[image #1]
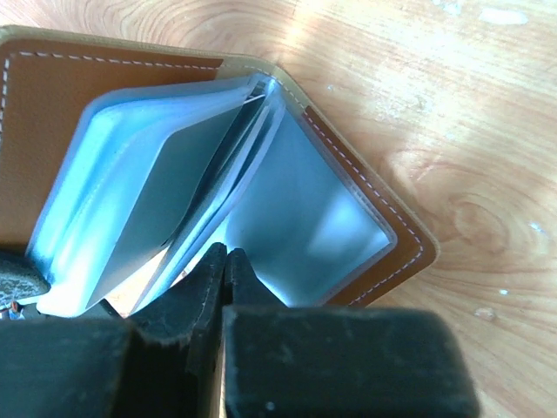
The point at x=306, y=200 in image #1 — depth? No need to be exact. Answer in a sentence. I'd say 12 cm.
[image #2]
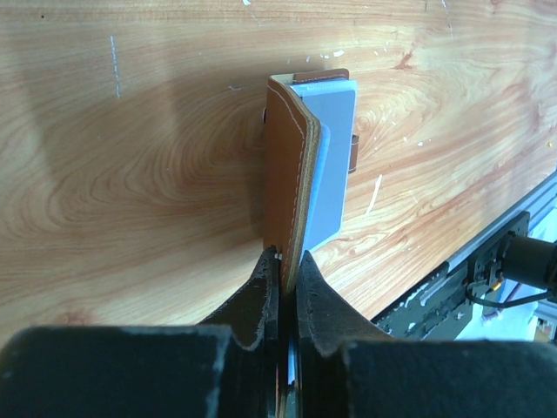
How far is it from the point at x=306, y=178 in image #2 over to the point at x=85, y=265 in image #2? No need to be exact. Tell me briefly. About 11 cm.
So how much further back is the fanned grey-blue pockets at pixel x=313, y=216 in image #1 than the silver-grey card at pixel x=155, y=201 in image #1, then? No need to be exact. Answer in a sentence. My estimate is 2 cm.
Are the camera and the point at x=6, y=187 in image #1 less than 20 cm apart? Yes.
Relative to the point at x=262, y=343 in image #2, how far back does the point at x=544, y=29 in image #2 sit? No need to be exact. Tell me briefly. Roughly 39 cm farther from the camera.
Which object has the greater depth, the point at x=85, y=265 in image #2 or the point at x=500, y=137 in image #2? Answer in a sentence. It's the point at x=500, y=137 in image #2.
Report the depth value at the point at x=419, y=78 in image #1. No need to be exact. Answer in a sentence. It's roughly 10 cm from the lens.
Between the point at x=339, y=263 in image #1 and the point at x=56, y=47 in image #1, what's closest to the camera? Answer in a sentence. I'd say the point at x=56, y=47 in image #1.
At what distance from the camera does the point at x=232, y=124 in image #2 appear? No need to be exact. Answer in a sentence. I'd estimate 19 cm.
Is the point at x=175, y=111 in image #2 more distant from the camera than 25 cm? No.
